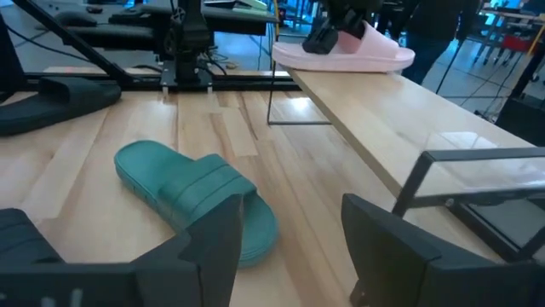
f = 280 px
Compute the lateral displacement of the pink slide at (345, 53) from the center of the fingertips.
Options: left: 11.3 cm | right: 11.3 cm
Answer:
right: 11.3 cm
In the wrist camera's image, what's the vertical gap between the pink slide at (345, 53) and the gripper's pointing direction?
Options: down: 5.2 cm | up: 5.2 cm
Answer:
up: 5.2 cm
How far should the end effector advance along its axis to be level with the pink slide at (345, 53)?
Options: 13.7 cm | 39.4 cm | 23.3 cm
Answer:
39.4 cm
